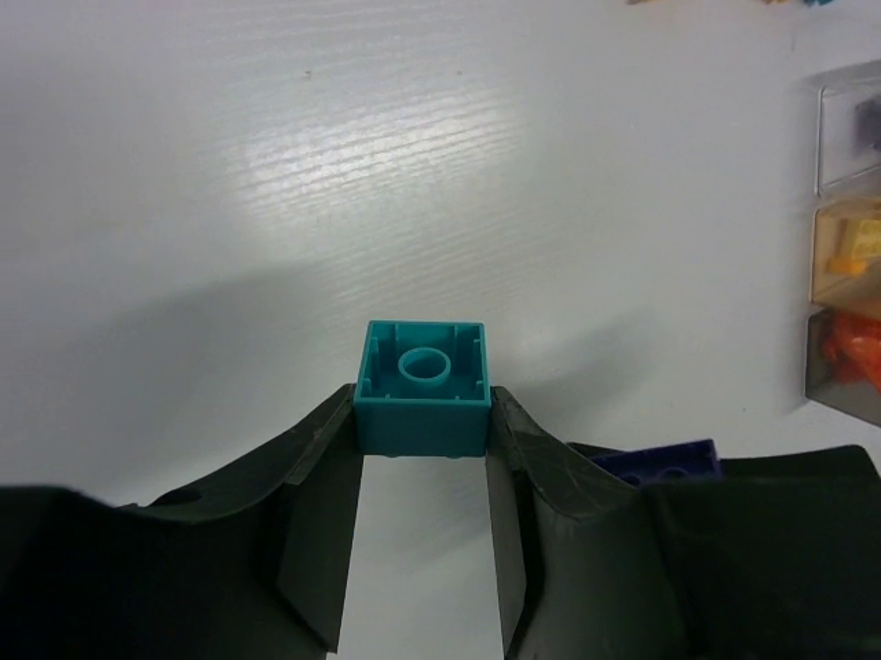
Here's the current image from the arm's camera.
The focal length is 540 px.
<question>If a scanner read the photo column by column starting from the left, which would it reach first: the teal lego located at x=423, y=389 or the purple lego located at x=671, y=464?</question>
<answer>The teal lego</answer>
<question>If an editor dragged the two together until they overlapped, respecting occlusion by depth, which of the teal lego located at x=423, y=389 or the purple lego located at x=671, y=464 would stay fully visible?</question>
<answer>The teal lego</answer>
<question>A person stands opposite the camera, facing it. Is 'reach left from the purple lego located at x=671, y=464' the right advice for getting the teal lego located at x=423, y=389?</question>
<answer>No</answer>
